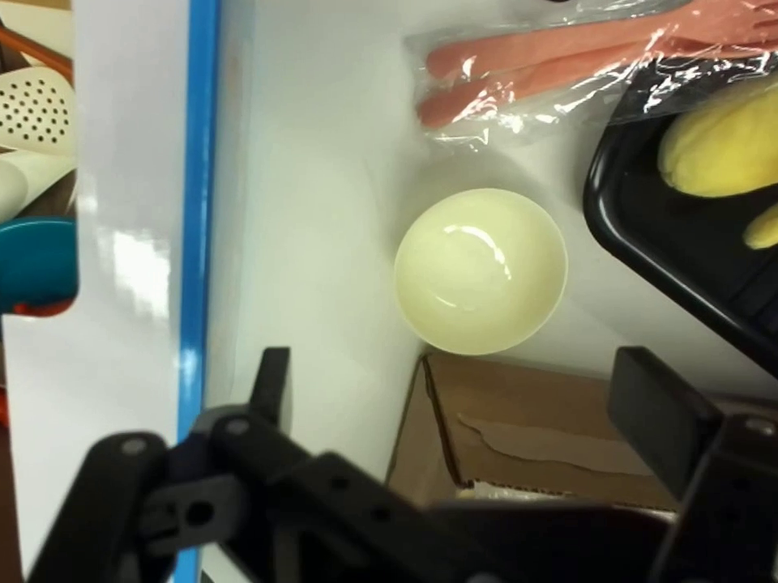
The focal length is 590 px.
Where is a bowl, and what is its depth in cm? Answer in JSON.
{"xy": [480, 270], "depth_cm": 31.1}
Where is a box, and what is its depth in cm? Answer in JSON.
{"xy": [506, 426], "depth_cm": 26.8}
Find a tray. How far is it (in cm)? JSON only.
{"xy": [769, 296], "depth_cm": 32.0}
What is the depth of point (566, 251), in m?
0.288
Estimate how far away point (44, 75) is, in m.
0.264
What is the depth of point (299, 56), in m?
0.283
